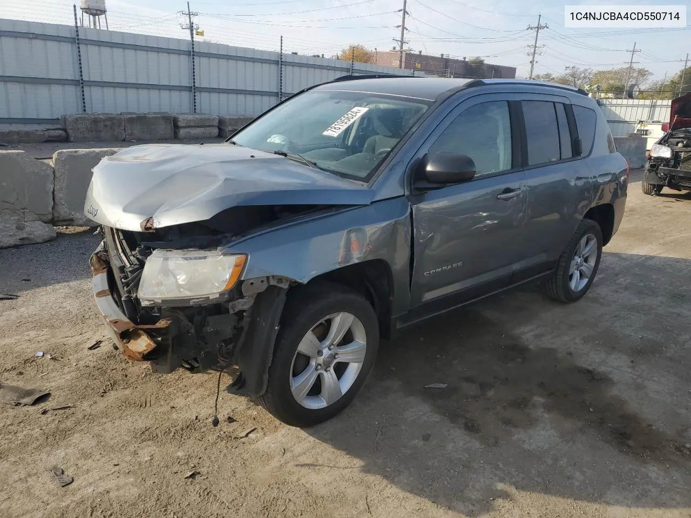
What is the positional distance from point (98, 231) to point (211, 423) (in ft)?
5.13

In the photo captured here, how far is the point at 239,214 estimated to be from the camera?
278 centimetres

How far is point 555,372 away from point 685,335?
5.39 ft

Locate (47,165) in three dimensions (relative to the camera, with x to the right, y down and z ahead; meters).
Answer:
(-3.35, -1.05, 5.93)

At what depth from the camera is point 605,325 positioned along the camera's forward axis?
4.78 metres

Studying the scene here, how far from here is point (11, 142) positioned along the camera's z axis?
11.8m

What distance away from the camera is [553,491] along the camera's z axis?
2.71 meters

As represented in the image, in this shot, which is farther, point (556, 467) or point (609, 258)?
point (609, 258)

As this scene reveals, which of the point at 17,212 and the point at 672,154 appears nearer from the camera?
the point at 17,212

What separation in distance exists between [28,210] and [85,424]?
12.3 ft

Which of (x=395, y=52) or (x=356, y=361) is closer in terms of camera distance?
(x=356, y=361)

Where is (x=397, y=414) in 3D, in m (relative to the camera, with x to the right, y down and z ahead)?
(0.32, 0.96, 3.27)

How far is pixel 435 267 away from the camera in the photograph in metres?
3.46

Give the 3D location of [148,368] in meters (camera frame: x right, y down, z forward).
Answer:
(-1.31, 0.73, 3.53)

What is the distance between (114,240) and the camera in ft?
10.3

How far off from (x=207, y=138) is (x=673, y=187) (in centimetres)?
1142

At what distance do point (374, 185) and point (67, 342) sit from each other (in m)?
2.54

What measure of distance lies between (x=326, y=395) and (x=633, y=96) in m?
25.8

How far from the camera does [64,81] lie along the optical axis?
46.1 feet

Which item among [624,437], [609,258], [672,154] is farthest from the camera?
[672,154]

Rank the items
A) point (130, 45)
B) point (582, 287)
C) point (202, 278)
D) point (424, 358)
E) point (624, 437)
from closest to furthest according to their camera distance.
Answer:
point (202, 278) → point (624, 437) → point (424, 358) → point (582, 287) → point (130, 45)

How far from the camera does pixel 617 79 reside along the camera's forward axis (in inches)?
3017

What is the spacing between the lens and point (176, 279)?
2.50 metres
